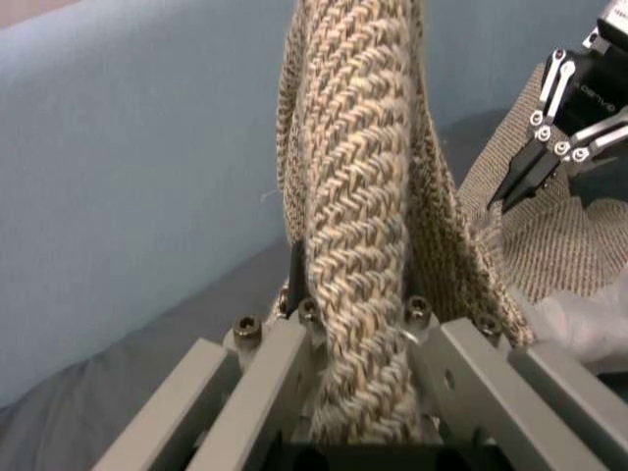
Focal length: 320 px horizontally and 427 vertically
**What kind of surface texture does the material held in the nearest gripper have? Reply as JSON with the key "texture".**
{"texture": "coarse woven"}

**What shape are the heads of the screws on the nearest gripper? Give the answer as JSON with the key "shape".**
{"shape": "round"}

**What's the distance to the spot at (x=286, y=342) from the camera position (centimeters)? Number only.**
8.3

**What's the camera's distance to the spot seen at (x=363, y=196) (centimeters)? Number only.**
9.7

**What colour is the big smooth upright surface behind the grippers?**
Light greyish blue

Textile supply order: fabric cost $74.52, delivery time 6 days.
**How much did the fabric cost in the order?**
The fabric cost $74.52.

**How much distance separates the camera from the spot at (x=152, y=286) (centimeters)? Number only.**
57.6

**In three-dimensional space, how far apart are the spot at (x=286, y=342) and the spot seen at (x=363, y=196) (centimeters)? Number only.**
4.0

